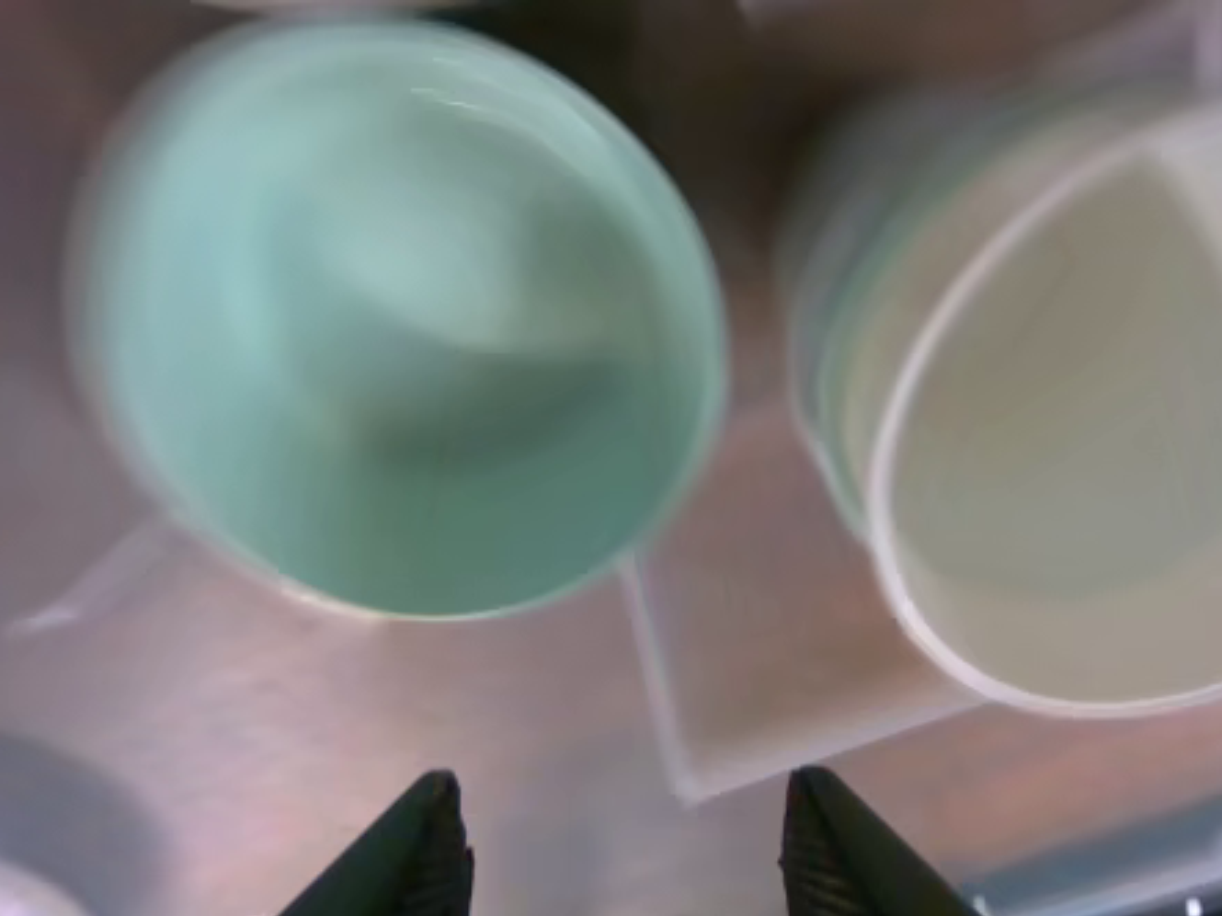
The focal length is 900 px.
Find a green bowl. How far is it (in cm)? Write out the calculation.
Position in the image: (395, 302)
Edge pixels: (104, 168), (699, 466)
Span in pixels = √((699 - 104)² + (466 - 168)²) = 665 px
Actual span ≈ 15.5 cm
Depth = focal length · actual span / span in pixels = 900 · 15.5 / 665 = 21.0 cm
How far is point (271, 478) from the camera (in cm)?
22.7
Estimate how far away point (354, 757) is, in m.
0.300
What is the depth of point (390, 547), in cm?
22.8
